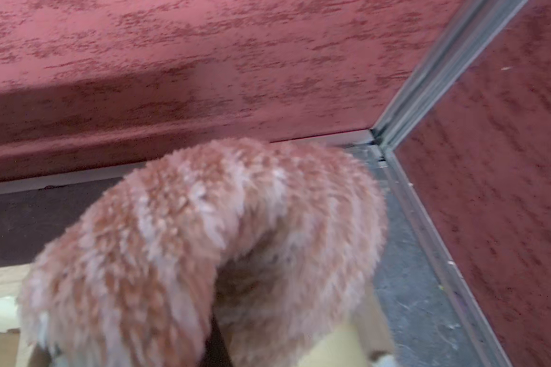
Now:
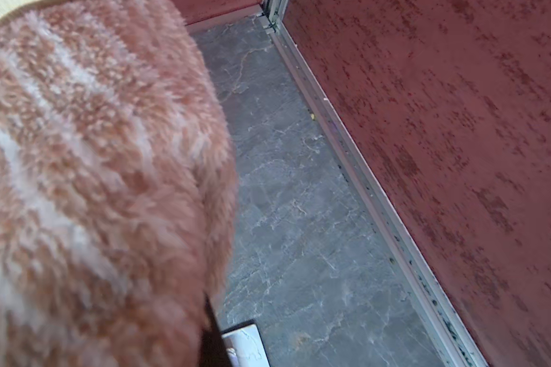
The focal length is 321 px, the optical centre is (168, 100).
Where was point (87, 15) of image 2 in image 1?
moved
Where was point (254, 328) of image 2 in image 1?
out of view
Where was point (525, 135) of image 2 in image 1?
out of view
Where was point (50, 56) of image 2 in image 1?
moved
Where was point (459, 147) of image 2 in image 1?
out of view
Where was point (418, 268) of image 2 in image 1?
out of view
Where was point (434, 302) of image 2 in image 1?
out of view
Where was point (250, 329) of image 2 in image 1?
out of view
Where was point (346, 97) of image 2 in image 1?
[487, 275]
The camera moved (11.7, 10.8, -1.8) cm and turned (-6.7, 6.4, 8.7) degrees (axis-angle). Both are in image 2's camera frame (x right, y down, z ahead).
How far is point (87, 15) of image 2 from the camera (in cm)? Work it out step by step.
In image 1: it moved, so can't triangulate
Depth ~ 8.3 cm
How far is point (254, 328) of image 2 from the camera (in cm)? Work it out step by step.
In image 1: out of view, so can't triangulate
Depth ~ 38.7 cm
